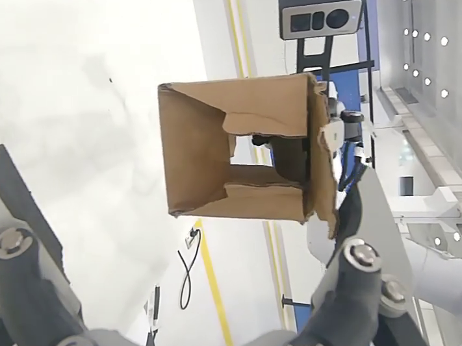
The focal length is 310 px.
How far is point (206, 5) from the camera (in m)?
2.46
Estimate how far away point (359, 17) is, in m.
0.25
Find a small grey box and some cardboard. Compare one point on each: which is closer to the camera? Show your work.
Small grey box: pixel (330, 8), depth ≈ 24.9 cm
Cardboard: pixel (203, 115), depth ≈ 18.0 cm
Depths: 18.0 < 24.9
Closer to the camera: cardboard
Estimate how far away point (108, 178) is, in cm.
41.9
